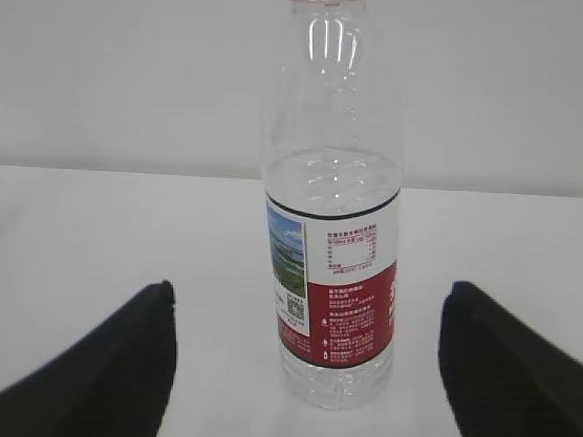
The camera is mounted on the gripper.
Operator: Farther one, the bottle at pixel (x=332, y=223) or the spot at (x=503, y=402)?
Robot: bottle at pixel (x=332, y=223)
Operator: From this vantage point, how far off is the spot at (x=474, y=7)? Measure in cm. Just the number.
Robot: 37.7
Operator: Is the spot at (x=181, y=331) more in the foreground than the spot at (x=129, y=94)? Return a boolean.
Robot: True
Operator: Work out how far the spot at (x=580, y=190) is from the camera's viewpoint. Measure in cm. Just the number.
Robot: 44.8
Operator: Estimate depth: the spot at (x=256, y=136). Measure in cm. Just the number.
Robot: 48.3
